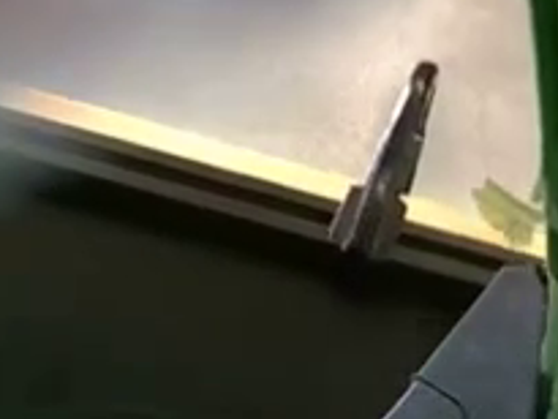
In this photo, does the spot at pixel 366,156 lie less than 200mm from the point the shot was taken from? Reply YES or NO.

NO.

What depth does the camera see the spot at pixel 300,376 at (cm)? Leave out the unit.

34.3

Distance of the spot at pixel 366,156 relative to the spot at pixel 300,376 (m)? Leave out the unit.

0.104

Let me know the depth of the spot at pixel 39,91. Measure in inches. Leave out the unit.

15.9

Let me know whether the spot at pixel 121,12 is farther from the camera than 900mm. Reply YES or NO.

NO.

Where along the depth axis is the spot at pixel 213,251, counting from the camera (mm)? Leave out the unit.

370

